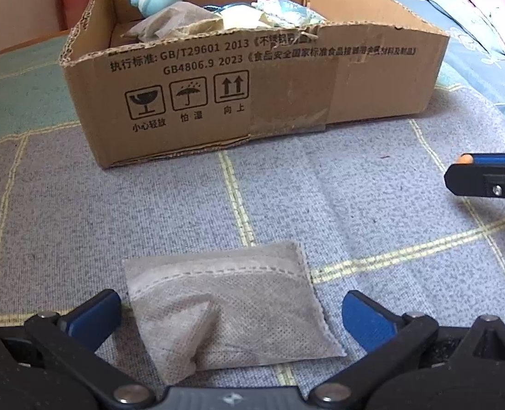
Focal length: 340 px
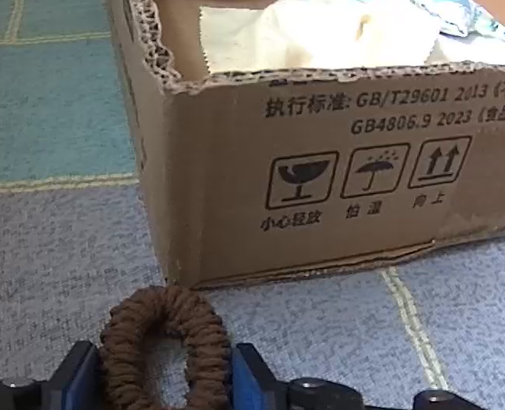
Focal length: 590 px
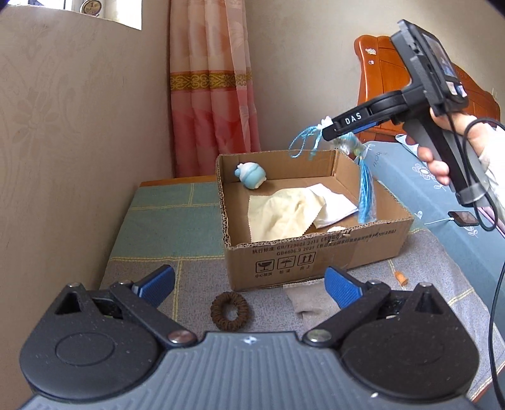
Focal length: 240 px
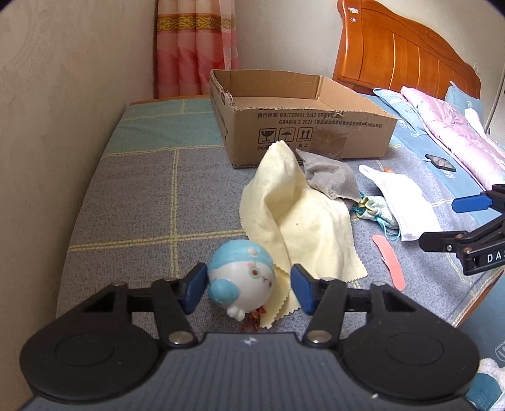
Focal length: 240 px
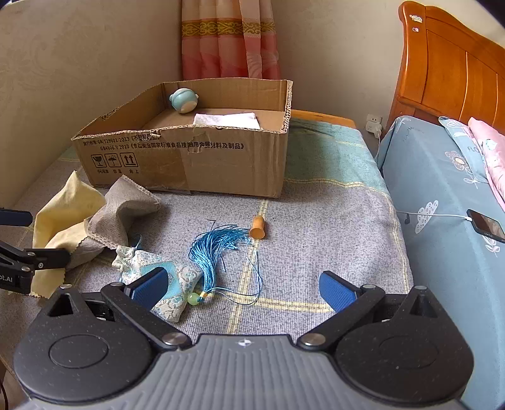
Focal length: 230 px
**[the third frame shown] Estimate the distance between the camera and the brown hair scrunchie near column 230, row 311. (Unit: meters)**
about 0.25 meters

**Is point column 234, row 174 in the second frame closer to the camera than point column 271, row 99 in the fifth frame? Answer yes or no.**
yes

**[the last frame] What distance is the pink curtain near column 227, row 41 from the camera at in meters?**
about 0.65 meters

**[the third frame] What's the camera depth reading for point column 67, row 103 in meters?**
about 0.21 meters

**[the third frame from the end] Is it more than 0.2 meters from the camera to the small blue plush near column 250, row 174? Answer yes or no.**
yes

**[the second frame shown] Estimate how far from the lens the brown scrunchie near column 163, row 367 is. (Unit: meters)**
about 0.16 meters

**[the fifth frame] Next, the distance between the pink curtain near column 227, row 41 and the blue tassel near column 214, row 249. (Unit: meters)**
about 0.78 meters

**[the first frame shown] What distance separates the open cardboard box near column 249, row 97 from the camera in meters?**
about 0.19 meters

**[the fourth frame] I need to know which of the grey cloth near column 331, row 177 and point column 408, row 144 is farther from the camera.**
point column 408, row 144

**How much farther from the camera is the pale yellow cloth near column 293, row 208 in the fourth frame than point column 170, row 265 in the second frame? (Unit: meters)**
0.04 meters

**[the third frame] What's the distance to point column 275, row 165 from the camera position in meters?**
about 0.45 meters

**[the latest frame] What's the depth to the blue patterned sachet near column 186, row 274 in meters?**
about 0.17 meters

